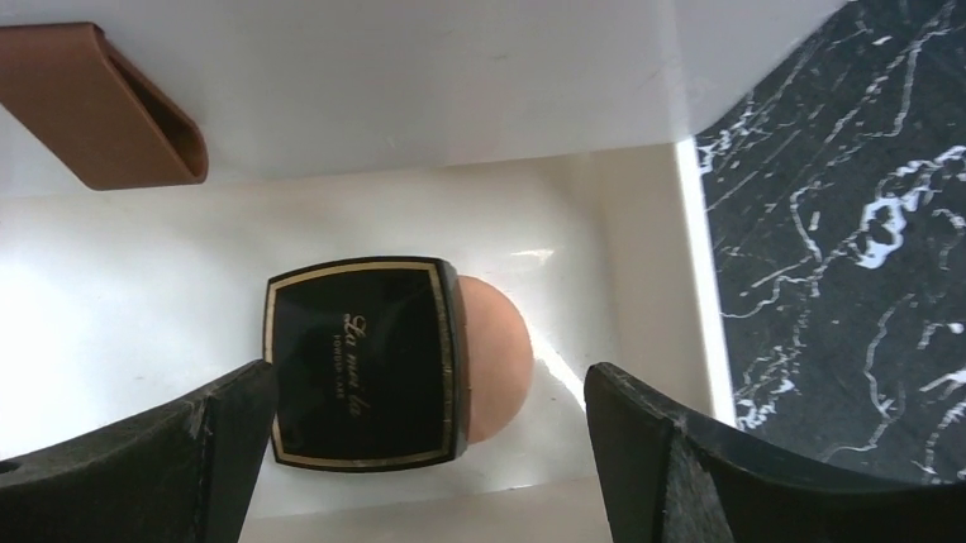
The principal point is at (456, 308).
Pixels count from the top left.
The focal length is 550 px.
(1) Relative to the camera, what is the 3D location of the small dark square compact? Give three values in mm along the axes x right, y down, z forward.
Solution: (-29, 10, 169)
(2) Tell me where the small brown plastic drawer handle is, measured from the fingertips: x, y, z in mm, camera axes x right, y down, z forward.
Solution: (-50, -52, -72)
